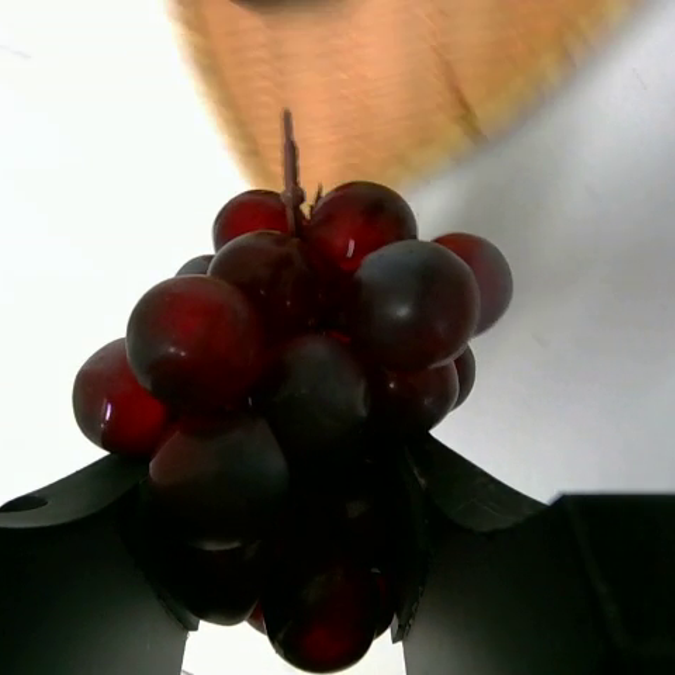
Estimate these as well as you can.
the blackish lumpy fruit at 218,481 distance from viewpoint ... 8.5 centimeters
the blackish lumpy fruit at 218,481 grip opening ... 2.2 centimeters
